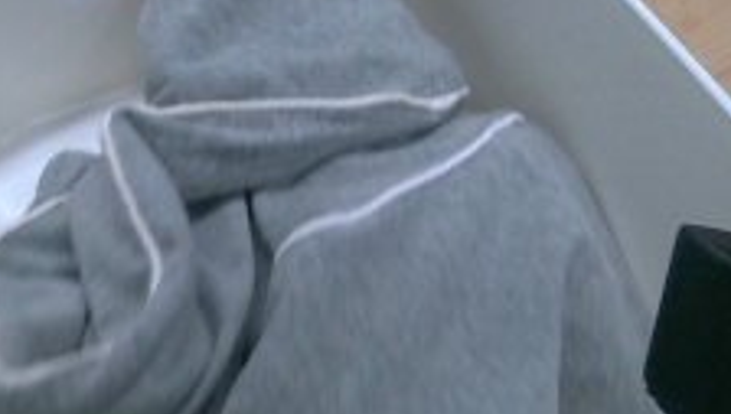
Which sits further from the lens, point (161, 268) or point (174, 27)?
Point (174, 27).
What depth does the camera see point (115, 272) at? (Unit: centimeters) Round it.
16 centimeters.
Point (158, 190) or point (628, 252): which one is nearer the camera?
Point (158, 190).
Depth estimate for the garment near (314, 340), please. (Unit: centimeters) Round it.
16 centimeters.
